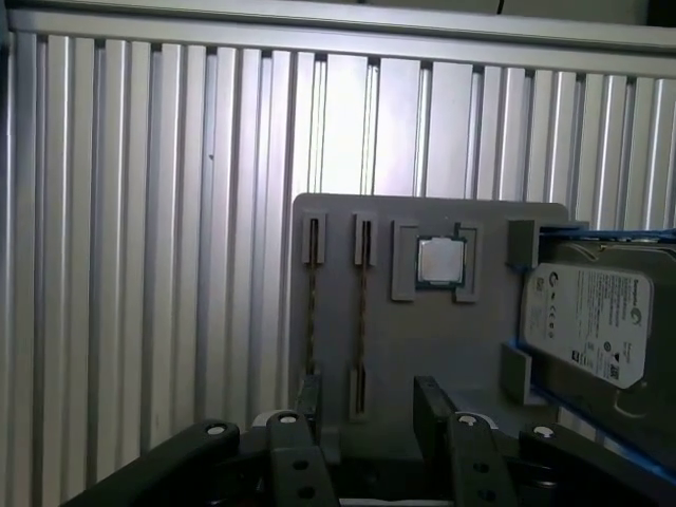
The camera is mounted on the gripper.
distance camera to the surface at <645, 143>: 318 millimetres
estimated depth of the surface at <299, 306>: 306 millimetres
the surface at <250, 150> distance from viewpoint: 307 millimetres
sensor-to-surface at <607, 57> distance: 312 millimetres
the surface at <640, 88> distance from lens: 315 millimetres
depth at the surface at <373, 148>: 310 millimetres
